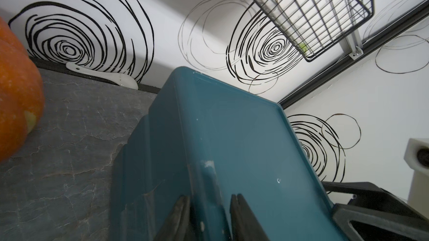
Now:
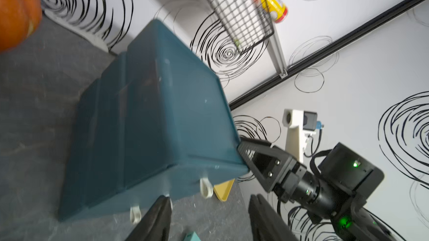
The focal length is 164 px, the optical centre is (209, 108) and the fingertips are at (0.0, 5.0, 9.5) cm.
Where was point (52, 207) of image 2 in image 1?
out of view
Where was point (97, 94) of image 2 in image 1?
[125, 178]
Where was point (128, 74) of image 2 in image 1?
[153, 168]
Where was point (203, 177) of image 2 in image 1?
out of view
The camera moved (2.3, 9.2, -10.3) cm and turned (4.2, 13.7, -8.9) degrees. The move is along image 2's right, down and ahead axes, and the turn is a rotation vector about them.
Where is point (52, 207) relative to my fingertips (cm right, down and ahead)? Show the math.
Same point in image 1: out of view, so can't triangulate
Depth by eye ≈ 22.5 cm
Right of the camera ≈ -21.7 cm
Down from the camera ≈ 12.7 cm
Offset = (right, down, depth) - fingertips = (-21.7, 12.7, 22.5) - (0.0, 5.0, 9.5) = (-21.7, 7.7, 13.0) cm
Between the fingers? no
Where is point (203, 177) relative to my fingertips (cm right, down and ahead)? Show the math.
Same point in image 1: out of view, so can't triangulate
Depth by eye ≈ 20.7 cm
Right of the camera ≈ -0.8 cm
Down from the camera ≈ 8.1 cm
Offset = (right, down, depth) - fingertips = (-0.8, 8.1, 20.7) - (0.0, 5.0, 9.5) = (-0.8, 3.1, 11.2) cm
Between the fingers? no
